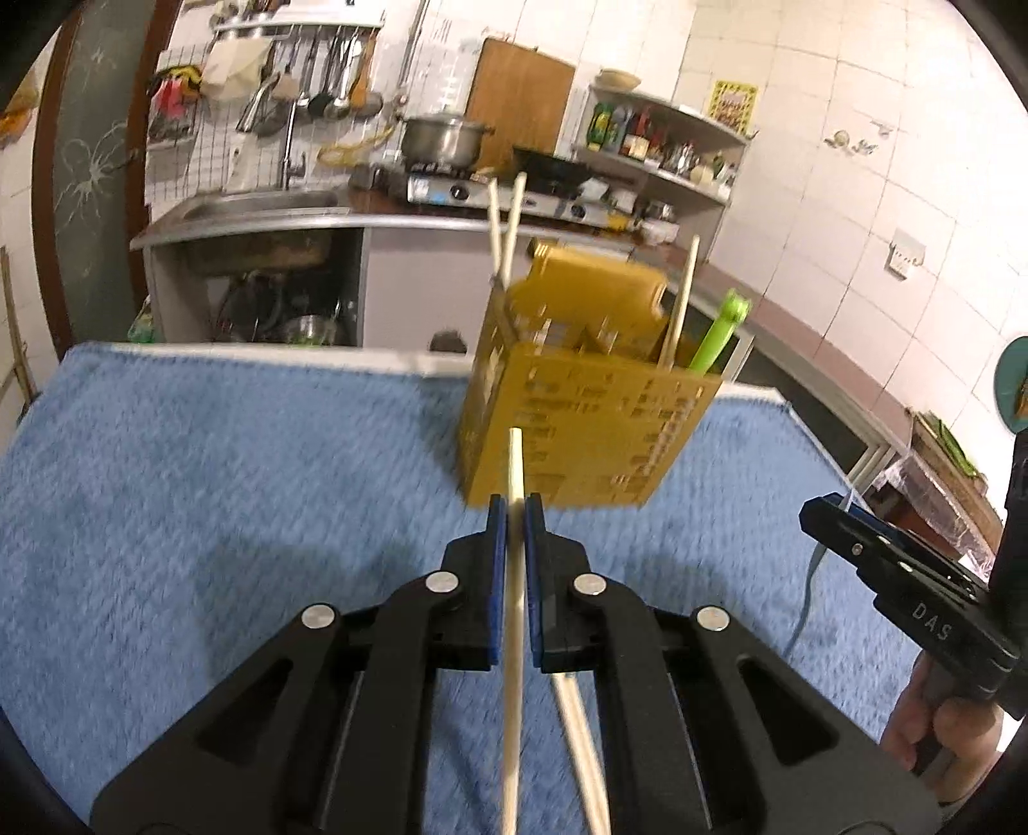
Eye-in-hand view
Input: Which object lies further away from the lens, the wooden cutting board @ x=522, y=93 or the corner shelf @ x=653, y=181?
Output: corner shelf
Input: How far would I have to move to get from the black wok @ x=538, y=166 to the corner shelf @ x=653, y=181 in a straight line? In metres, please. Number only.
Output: 0.909
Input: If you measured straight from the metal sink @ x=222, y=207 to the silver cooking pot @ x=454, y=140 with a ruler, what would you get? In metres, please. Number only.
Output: 0.693
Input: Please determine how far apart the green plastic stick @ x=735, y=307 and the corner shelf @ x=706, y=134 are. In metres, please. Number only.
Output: 1.788
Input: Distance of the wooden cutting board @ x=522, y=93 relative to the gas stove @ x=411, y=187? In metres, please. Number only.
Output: 0.816
